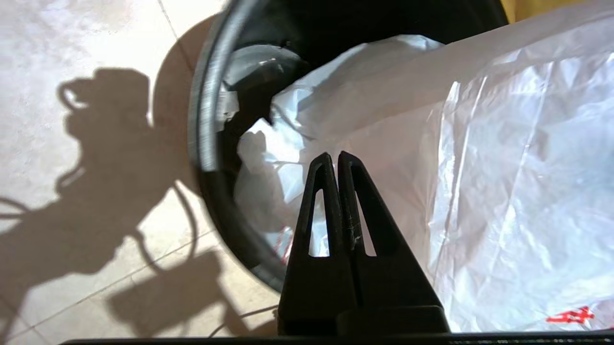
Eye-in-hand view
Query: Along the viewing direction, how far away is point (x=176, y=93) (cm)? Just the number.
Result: 43.1
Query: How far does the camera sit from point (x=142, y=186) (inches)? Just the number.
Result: 17.0
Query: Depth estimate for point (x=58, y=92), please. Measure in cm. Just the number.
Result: 36.9
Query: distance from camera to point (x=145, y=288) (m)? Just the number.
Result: 0.463
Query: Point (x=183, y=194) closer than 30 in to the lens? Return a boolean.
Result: true
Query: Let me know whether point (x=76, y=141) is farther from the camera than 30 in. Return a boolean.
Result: false
